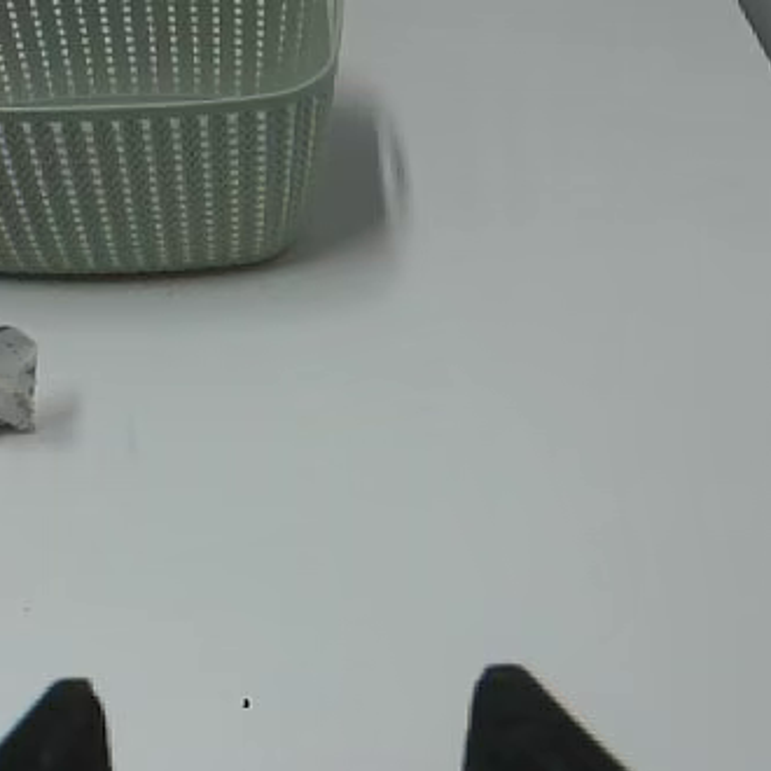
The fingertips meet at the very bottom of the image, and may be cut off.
Q: How much higher or lower than the tool line is the basket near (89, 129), as seen by the wrist camera? A rough figure will do.
A: up: 3 cm
